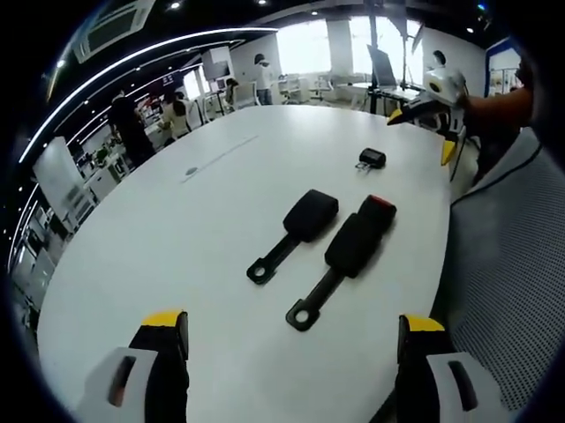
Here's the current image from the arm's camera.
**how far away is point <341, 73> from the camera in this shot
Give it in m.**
3.029

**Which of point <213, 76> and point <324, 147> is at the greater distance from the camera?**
point <213, 76>

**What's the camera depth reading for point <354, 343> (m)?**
0.156

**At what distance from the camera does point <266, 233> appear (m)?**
0.267

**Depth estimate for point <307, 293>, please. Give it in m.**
0.200

